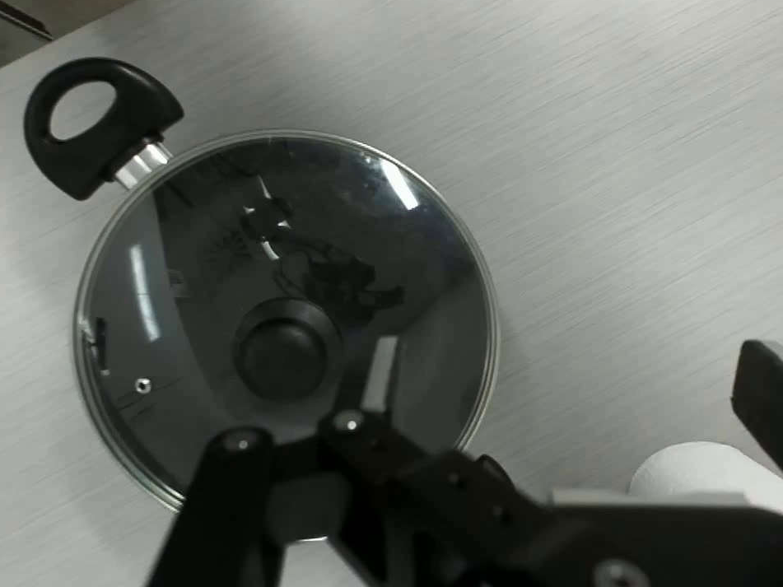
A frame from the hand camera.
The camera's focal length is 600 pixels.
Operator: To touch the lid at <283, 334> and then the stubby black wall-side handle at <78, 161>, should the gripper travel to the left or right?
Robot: Left
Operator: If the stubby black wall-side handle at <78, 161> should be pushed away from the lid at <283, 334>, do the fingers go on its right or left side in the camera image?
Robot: Right
